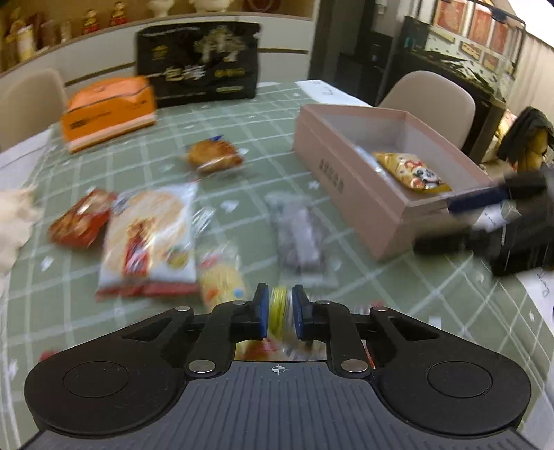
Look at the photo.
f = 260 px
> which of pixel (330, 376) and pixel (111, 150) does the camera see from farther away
pixel (111, 150)
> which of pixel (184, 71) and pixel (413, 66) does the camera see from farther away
pixel (413, 66)
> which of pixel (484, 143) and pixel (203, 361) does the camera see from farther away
pixel (484, 143)
